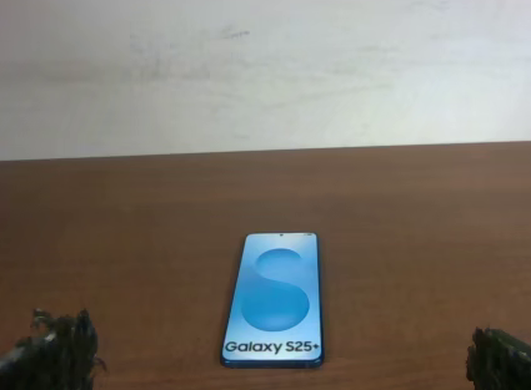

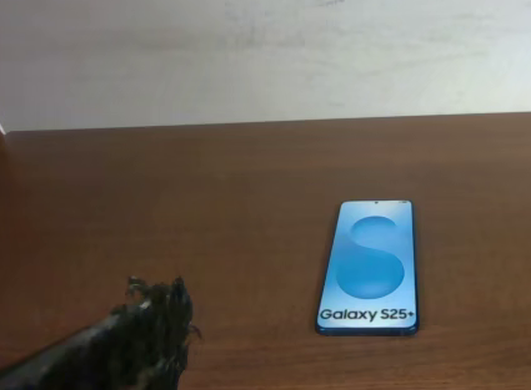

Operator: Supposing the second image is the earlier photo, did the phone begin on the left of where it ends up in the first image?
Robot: No
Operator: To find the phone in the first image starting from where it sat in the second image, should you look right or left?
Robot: Left
